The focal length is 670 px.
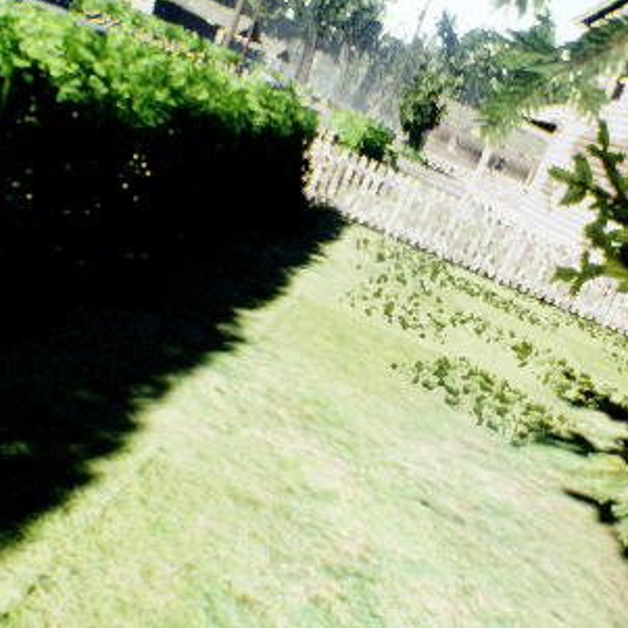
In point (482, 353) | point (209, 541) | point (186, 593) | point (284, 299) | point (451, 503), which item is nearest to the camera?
point (186, 593)

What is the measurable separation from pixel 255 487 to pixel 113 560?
980mm

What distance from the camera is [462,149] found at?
64.8m

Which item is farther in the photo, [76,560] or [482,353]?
[482,353]

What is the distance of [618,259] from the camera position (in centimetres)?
597

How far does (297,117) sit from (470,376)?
16.4 feet

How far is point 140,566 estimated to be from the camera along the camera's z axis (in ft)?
9.88

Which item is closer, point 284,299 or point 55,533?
point 55,533

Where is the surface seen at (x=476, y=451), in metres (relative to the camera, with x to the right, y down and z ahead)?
(1.34, 1.13, 5.27)

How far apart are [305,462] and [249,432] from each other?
16.2 inches

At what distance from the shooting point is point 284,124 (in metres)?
9.32

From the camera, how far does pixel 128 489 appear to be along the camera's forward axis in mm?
3482

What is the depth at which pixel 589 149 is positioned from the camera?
590 cm

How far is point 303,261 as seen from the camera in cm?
915

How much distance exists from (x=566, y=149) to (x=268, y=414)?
20.4 m

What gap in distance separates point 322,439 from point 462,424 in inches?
64.8

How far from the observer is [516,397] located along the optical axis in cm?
676

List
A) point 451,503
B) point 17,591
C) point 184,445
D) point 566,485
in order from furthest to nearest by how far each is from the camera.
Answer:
point 566,485, point 451,503, point 184,445, point 17,591

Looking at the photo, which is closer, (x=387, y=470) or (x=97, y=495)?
(x=97, y=495)

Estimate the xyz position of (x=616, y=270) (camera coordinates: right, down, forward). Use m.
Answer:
(2.88, -0.41, 5.94)

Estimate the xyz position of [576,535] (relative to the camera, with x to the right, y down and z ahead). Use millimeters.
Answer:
(1889, 1592, 4493)

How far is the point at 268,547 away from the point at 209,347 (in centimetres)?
232

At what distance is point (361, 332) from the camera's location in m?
7.15
